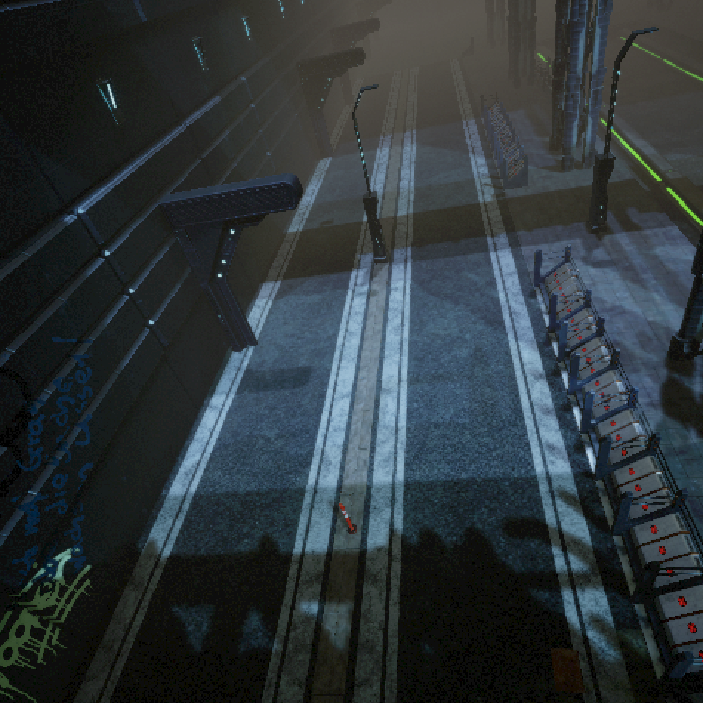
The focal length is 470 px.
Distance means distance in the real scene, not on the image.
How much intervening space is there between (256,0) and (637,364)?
72.7 feet

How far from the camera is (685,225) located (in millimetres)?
17031

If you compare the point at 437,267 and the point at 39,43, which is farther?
the point at 437,267

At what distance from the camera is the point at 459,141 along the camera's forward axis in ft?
86.5

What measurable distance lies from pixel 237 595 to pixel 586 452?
25.1 feet

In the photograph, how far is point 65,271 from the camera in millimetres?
9473

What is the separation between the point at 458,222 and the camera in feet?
62.4

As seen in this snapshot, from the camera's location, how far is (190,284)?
13.6 meters

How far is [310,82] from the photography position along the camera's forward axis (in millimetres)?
26681

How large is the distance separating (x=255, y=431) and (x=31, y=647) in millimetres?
6041

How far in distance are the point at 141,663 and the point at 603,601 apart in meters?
8.21

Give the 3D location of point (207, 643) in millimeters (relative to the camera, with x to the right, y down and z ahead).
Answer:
(-2597, 5338, 8543)

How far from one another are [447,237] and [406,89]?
25.7m

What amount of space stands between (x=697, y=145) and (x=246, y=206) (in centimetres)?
2220

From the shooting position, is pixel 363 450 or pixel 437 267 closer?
pixel 363 450

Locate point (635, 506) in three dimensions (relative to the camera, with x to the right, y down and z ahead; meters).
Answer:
(5.14, 2.81, 8.07)

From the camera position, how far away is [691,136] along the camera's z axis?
22.9 meters

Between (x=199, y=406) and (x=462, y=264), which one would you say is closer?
(x=199, y=406)

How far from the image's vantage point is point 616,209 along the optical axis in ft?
55.8

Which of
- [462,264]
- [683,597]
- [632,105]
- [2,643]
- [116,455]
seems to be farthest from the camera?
[632,105]

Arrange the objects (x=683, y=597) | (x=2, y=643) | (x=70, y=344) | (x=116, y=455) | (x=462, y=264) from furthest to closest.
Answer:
(x=462, y=264)
(x=116, y=455)
(x=70, y=344)
(x=2, y=643)
(x=683, y=597)

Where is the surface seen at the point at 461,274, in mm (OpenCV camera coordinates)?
(3767, -2577, 16051)

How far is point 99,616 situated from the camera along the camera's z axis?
9340mm
